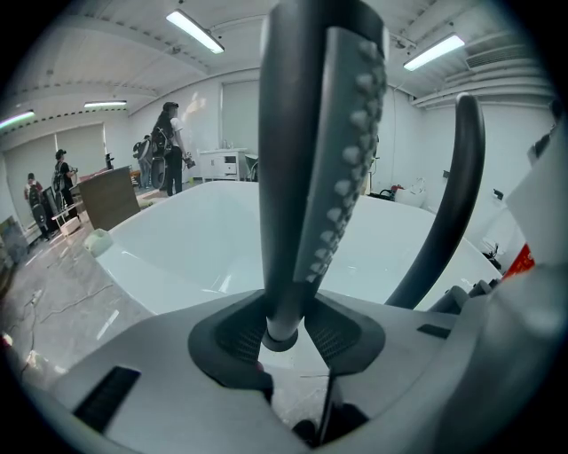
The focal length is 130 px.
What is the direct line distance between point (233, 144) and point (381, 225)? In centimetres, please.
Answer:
~522.4 cm
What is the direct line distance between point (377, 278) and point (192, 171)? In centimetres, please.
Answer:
~646.0 cm
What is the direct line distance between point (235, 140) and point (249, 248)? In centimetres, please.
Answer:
~477.5 cm
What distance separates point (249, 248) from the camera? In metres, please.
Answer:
~1.119 m
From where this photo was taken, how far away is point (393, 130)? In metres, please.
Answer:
~3.258 m
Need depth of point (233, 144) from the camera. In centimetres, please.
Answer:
~425.0 cm
